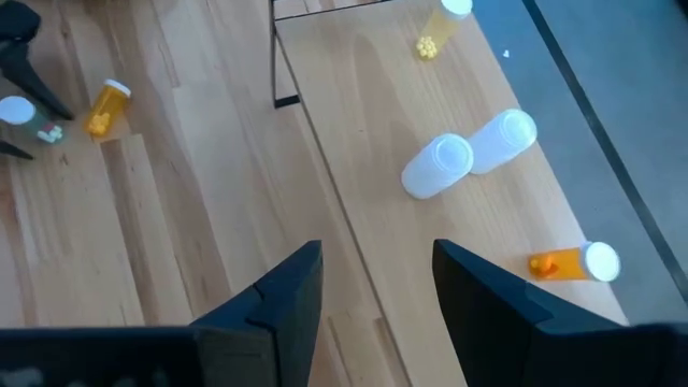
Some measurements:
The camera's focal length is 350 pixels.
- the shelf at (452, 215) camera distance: 29 cm
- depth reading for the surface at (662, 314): 149 cm
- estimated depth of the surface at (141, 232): 37 cm
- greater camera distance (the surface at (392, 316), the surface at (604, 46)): the surface at (604, 46)
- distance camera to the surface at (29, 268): 34 cm
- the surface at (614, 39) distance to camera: 184 cm
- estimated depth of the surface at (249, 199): 40 cm
